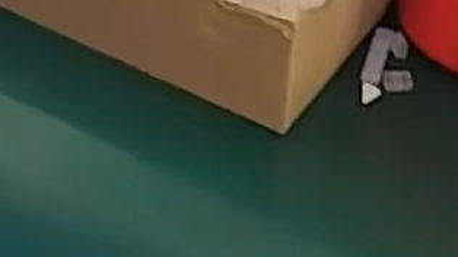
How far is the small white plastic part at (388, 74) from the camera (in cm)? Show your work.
Endpoints: (379, 26), (379, 98)
Real span ≈ 2.6 cm
Span in the image = 98 - 26 = 72 px
Focal length ≈ 980 px
Distance = focal length × real span / span in the image = 980 × 2.6 / 72 = 35.4 cm
